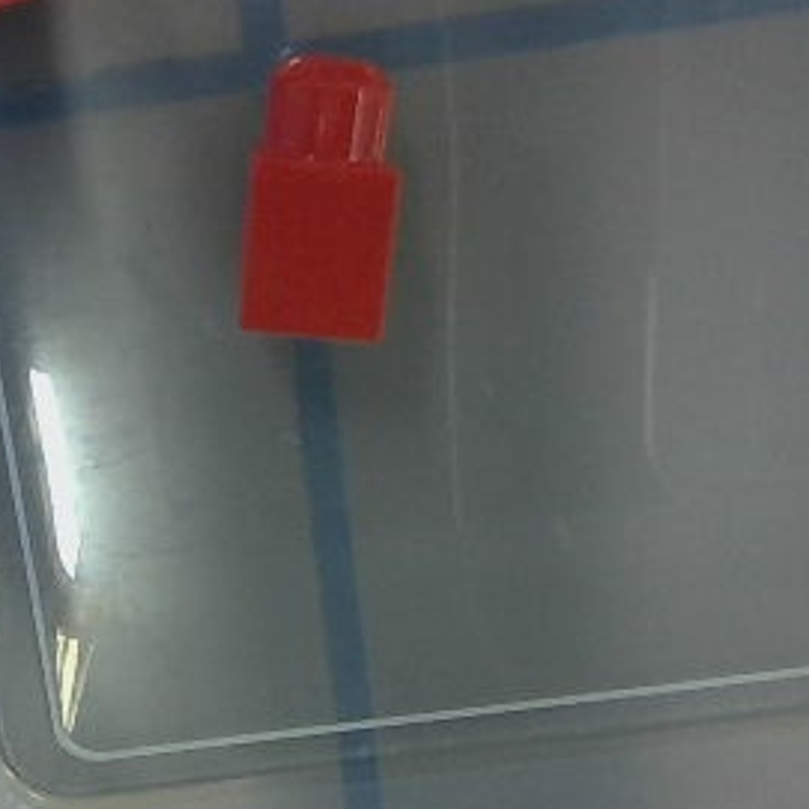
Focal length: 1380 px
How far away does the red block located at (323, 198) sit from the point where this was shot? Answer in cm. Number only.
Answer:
28.8
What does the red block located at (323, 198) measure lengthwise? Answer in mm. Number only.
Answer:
58
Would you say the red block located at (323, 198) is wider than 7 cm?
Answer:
no
